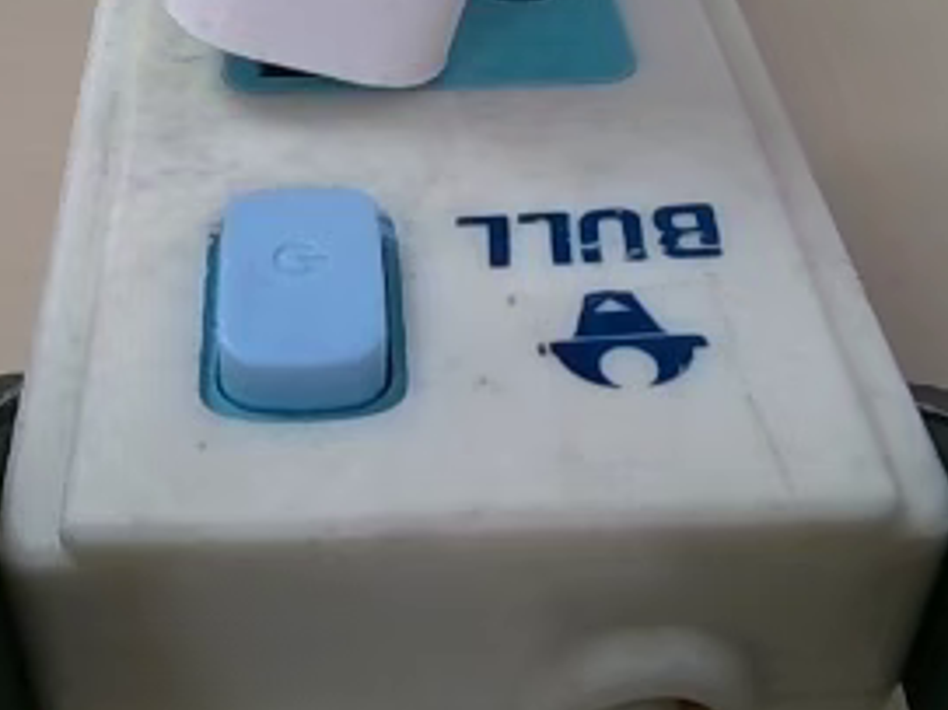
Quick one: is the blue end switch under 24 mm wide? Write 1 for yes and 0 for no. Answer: 1
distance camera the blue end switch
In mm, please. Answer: 86
